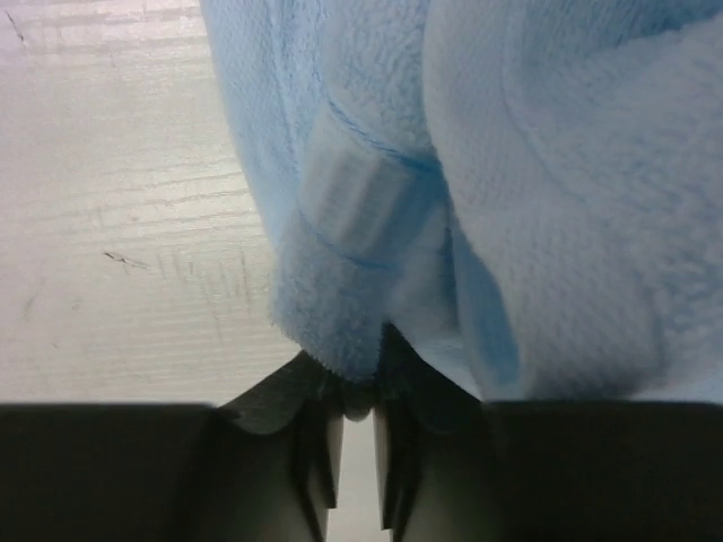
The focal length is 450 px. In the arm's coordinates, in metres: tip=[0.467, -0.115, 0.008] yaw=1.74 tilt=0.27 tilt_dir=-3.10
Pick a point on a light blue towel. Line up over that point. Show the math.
Light blue towel: pixel (488, 175)
Going straight down, the gripper lands at: (350, 325)
Gap right in the picture: about 0.029 m
Gap up in the picture: about 0.063 m
Picture right, in the arm's axes = (cos(yaw), sin(yaw)) = (cos(1.74), sin(1.74)) = (-0.168, 0.986)
Picture up, in the arm's axes = (-sin(yaw), cos(yaw)) = (-0.986, -0.168)
Move = gap right * picture right + gap up * picture up = 0.029 * (-0.168, 0.986) + 0.063 * (-0.986, -0.168) = (-0.067, 0.018) m
Target = tip + move = (0.467, -0.115) + (-0.067, 0.018) = (0.400, -0.097) m
Distance to move = sqrt((-0.067)^2 + 0.018^2) = 0.069 m
Lined up before the move (within 0.02 m)? 0.069 >= 0.02, so no
